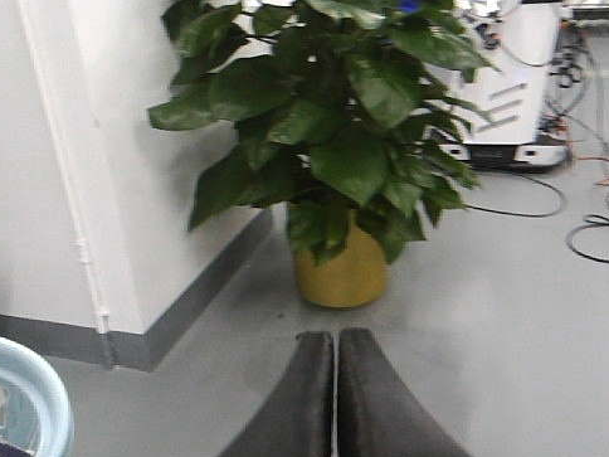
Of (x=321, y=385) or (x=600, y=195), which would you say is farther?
(x=600, y=195)

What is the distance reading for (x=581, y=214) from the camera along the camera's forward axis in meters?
2.332

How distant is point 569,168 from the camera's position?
110.81 inches

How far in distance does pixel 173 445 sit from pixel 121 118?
2.422 feet

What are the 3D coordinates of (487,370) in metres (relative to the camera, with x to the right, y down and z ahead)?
(0.449, 0.349, 1.525)

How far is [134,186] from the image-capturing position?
1.519m

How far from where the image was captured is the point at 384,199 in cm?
157.2

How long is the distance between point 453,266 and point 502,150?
94.0cm

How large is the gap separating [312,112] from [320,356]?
137.9 cm

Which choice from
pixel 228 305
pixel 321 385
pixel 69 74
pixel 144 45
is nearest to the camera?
pixel 321 385

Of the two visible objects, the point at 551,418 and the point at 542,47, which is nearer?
the point at 551,418

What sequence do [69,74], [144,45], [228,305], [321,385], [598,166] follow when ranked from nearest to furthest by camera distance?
[321,385] < [69,74] < [144,45] < [228,305] < [598,166]

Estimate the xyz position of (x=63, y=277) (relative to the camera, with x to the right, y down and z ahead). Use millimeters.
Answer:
(-608, 124, 1616)

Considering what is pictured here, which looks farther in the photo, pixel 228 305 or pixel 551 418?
pixel 228 305

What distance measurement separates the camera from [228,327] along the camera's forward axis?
1799mm

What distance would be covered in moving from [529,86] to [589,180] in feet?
1.596

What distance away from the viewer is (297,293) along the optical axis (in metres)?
1.946

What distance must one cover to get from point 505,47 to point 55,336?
2.014 meters

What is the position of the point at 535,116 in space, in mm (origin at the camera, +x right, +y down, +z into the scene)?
(986, -480, 2636)

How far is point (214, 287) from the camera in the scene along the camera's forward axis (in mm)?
1944

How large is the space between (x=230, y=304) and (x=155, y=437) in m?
0.569

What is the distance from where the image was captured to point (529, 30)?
2.509m

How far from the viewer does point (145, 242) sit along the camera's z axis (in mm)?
1577
